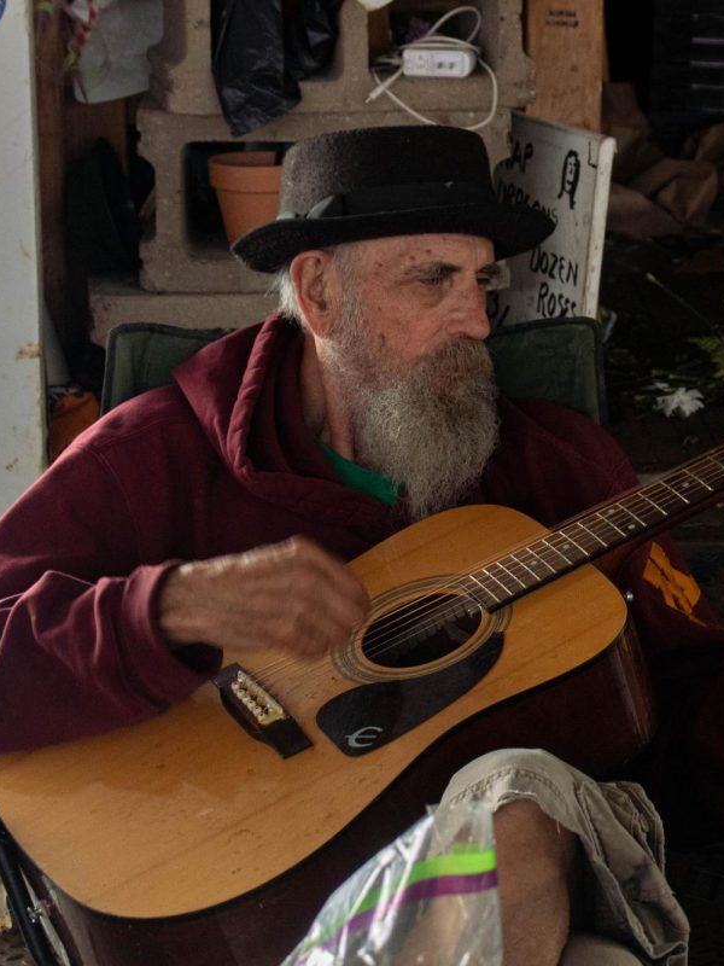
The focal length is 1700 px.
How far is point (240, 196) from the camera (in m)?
4.41
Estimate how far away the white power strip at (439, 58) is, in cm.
437.5
